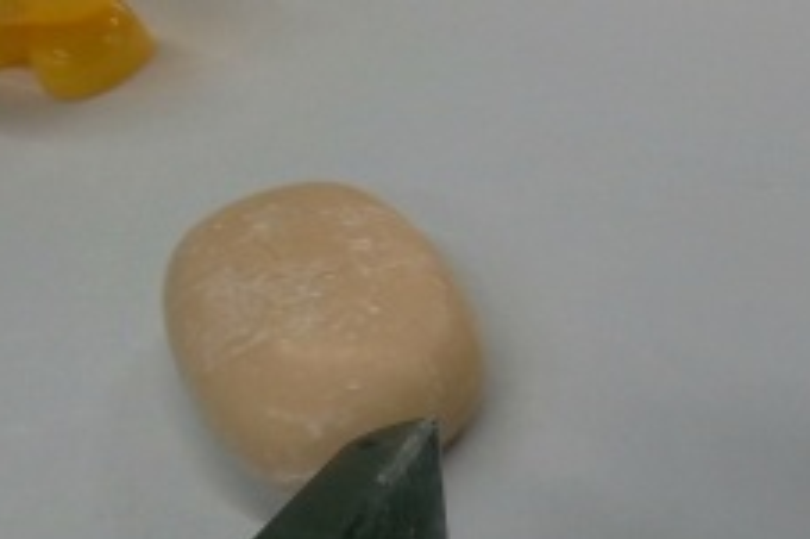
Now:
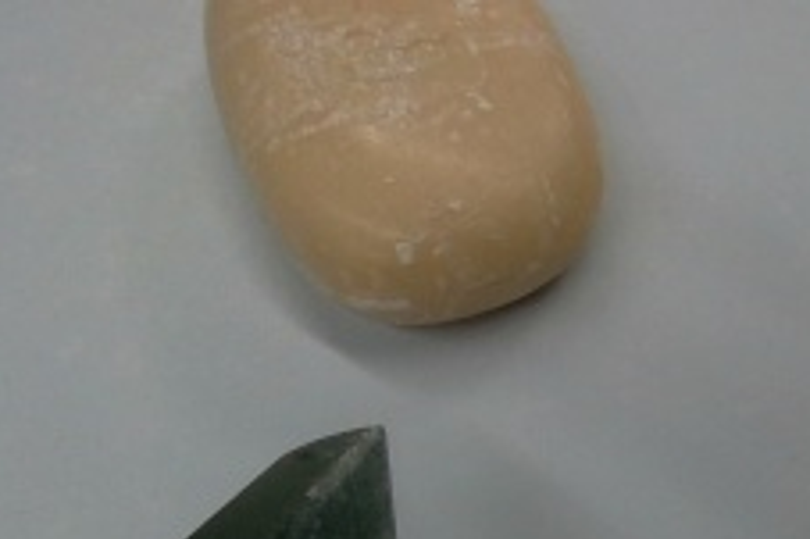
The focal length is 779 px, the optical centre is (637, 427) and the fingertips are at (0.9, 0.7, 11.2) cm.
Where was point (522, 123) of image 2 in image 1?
[406, 318]
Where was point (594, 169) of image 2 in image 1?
[472, 346]
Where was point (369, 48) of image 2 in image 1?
[284, 285]
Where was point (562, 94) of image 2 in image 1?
[439, 294]
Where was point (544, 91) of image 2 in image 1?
[423, 293]
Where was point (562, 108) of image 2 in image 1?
[439, 304]
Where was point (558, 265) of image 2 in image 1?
[450, 424]
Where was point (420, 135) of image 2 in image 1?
[324, 339]
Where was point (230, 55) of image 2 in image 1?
[179, 309]
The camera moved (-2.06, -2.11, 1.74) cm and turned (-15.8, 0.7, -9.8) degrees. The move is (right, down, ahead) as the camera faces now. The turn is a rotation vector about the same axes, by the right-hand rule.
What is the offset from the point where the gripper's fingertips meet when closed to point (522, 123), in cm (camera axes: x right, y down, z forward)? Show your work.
Match in image 1: (406, 318)
Lens distortion: small
Corrected for the turn = (406, 318) rotated by (15.8, -0.7, 9.8) degrees = (418, 40)
Disparity in x = 418 - 522 = -104 px
Pixels from centre = 418 - 637 = -219 px
Depth = (focal length * move right - pixels from centre * move ahead) / disparity = (779 * (-2.06) - (-219) * 1.74) / (-104) = (-1604.74 - (-381.06)) / (-104) = -1223.68 / (-104) = 11.8 cm
Right of the camera = (x - centre x) * depth / focal length = (522 - 637) * 11.8 / 779 = -1.7 cm
Down from the camera = (y - centre y) * depth / focal length = (123 - 427) * 11.8 / 779 = -4.6 cm
From the fingertips = (right, down, depth) - fingertips = (-1.7, -4.6, 11.8) - (0.9, 0.7, 11.2) = (-2.6, -5.3, 0.6) cm
If I closed now, would that point be between the fingertips? no
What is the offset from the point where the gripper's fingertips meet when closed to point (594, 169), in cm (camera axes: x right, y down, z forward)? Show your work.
Match in image 1: (472, 346)
Lens distortion: small
Corrected for the turn = (472, 346) rotated by (15.8, -0.7, 9.8) degrees = (486, 86)
Disparity in x = 486 - 594 = -108 px
Pixels from centre = 486 - 637 = -151 px
Depth = (focal length * move right - pixels from centre * move ahead) / disparity = (779 * (-2.06) - (-151) * 1.74) / (-108) = (-1604.74 - (-262.74)) / (-108) = -1342 / (-108) = 12.4 cm
Right of the camera = (x - centre x) * depth / focal length = (594 - 637) * 12.4 / 779 = -0.7 cm
Down from the camera = (y - centre y) * depth / focal length = (169 - 427) * 12.4 / 779 = -4.1 cm
From the fingertips = (right, down, depth) - fingertips = (-0.7, -4.1, 12.4) - (0.9, 0.7, 11.2) = (-1.6, -4.8, 1.2) cm
If I closed now, would that point be between the fingertips? no
